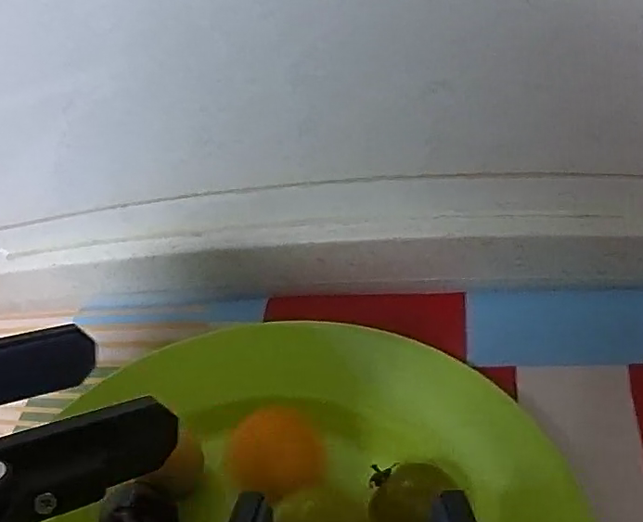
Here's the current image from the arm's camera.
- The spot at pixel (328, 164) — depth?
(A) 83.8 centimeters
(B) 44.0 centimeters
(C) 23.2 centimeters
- C
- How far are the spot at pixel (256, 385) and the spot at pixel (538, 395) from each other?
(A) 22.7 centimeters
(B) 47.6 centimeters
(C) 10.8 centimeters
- C
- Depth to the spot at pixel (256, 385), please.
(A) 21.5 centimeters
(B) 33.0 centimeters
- A
